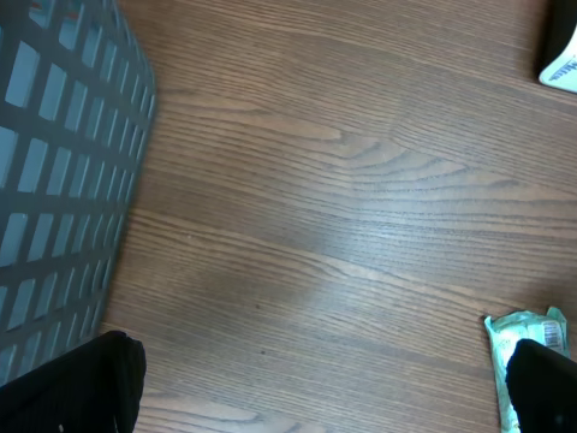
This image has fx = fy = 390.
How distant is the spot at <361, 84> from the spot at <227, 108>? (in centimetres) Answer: 13 cm
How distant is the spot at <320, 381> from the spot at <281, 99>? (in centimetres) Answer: 28 cm
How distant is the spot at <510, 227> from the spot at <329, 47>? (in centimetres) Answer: 26 cm
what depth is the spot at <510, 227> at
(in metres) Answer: 0.38 m
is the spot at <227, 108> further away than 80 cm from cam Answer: no
